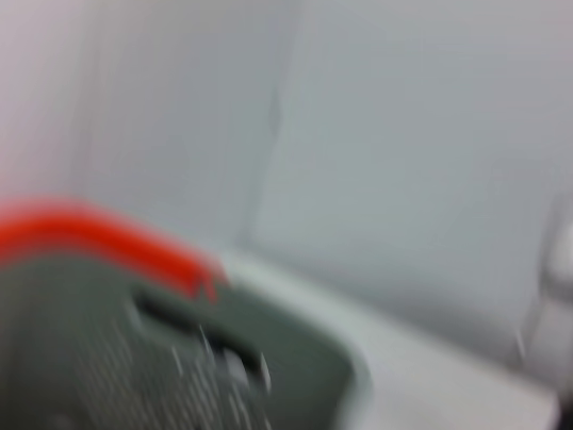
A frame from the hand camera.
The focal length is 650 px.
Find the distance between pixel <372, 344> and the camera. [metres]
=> 0.734
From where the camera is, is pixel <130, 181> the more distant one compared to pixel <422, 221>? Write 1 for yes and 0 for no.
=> 0
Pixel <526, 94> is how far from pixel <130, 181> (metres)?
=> 0.457
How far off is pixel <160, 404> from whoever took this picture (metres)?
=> 0.465
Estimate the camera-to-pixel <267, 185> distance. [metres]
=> 0.887
